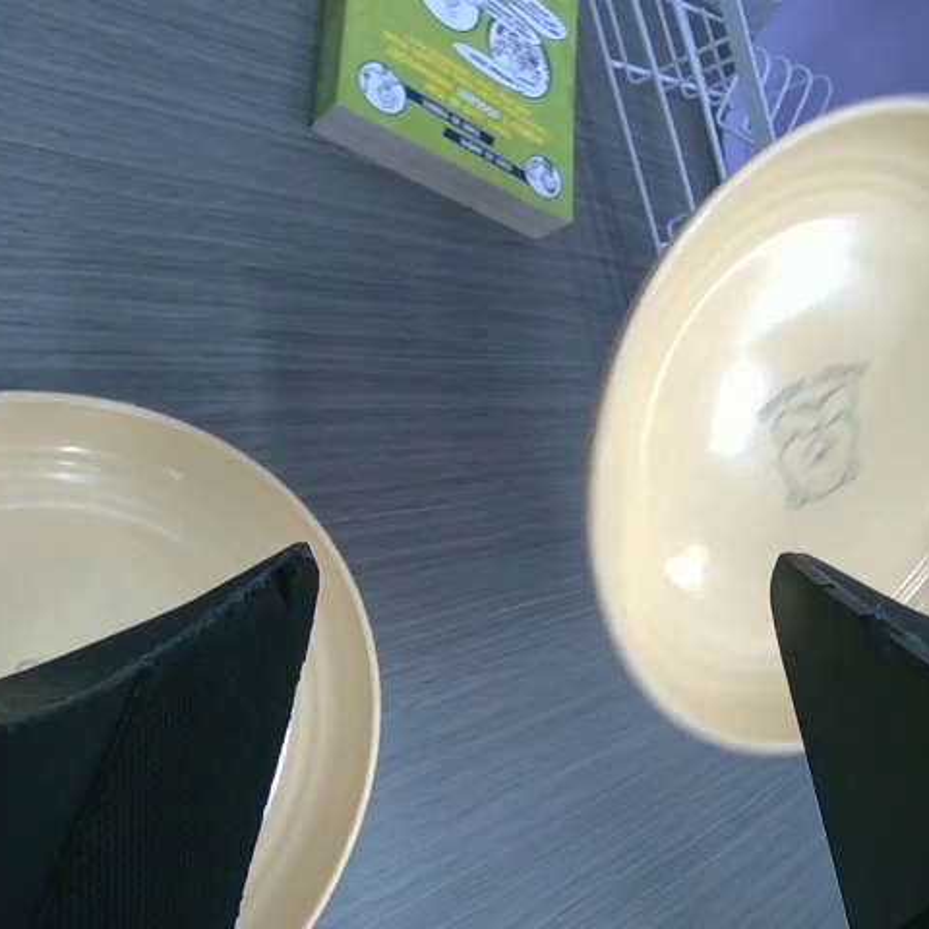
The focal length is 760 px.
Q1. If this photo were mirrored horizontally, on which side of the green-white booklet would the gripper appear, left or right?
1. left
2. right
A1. 1

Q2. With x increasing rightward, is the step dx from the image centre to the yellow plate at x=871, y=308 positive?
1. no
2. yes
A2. 2

